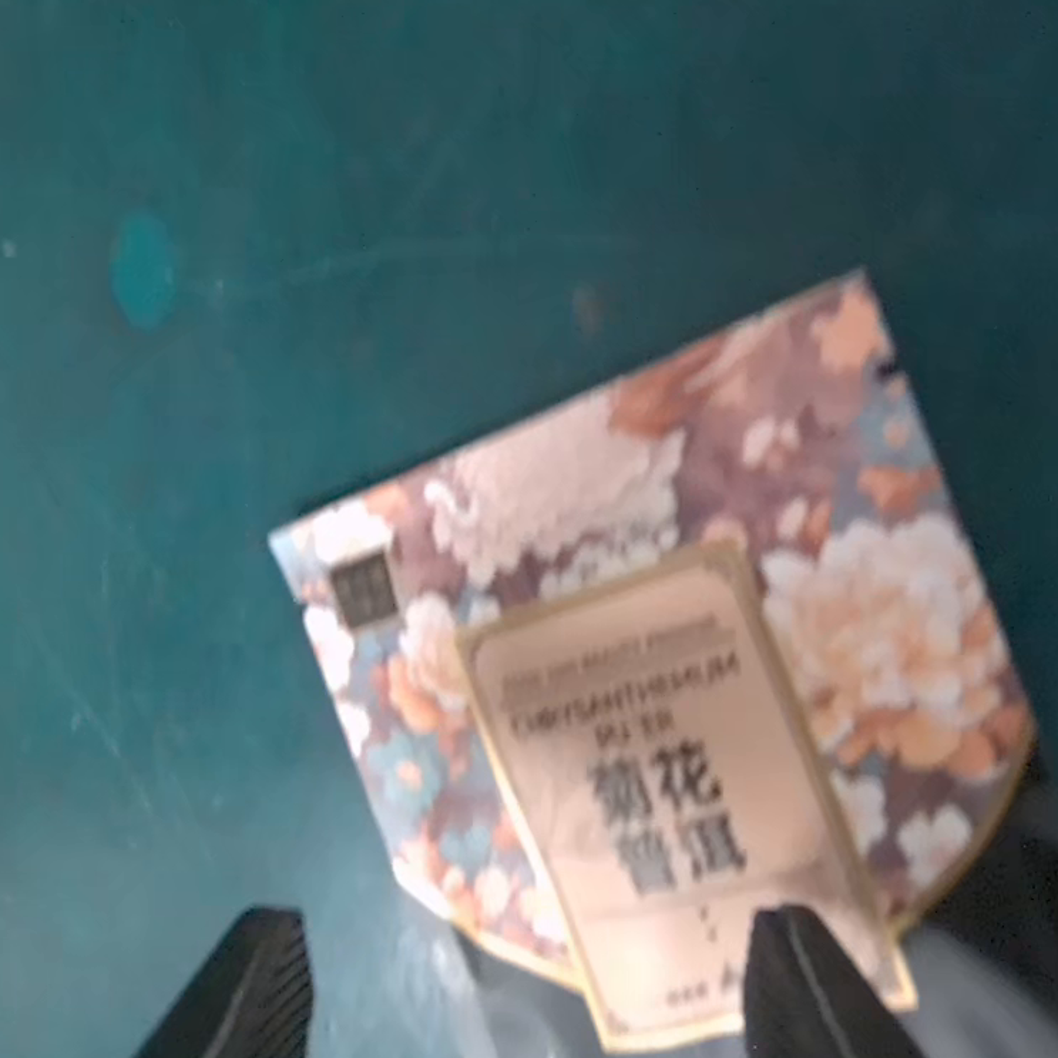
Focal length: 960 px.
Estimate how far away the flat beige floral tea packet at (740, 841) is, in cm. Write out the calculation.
Actual span ≈ 8.0 cm
Edge pixels: (435, 955), (1033, 732)
Span in pixels = √((1033 - 435)² + (955 - 732)²) = 638 px
Distance = focal length · actual span / span in pixels = 960 · 8.0 / 638 = 12.0 cm
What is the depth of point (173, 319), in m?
0.14
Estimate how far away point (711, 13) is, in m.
0.10
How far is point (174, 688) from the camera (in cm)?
14.5
